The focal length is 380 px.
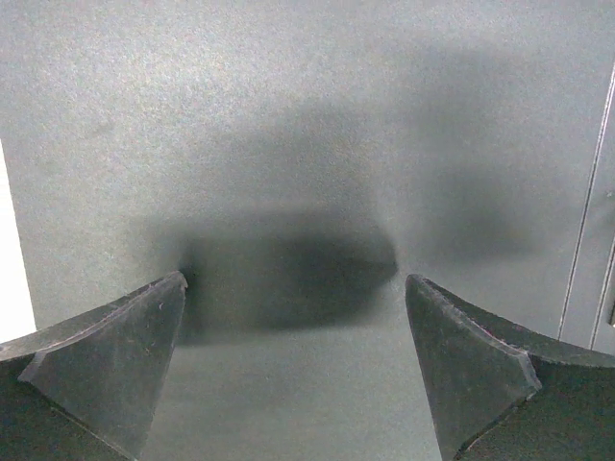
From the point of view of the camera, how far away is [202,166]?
0.468ft

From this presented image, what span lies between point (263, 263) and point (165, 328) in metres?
0.045

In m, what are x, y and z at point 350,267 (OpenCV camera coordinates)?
(0.017, 0.014, 0.161)

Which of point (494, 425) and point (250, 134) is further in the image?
point (250, 134)

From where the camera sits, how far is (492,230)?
0.539 feet

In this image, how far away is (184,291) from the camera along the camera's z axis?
0.155 m

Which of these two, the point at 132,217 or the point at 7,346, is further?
the point at 132,217

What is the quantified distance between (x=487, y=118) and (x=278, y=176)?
87 mm

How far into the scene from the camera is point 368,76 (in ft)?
0.464

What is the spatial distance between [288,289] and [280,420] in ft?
0.220

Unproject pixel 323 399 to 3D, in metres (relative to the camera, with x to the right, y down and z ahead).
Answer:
(0.006, 0.077, 0.177)

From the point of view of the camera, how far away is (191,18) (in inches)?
5.08

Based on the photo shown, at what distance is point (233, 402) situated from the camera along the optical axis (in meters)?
0.172

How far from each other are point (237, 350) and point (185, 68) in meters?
0.115

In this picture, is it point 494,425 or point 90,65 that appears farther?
point 90,65

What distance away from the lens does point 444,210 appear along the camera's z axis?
159mm

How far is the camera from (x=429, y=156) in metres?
0.152
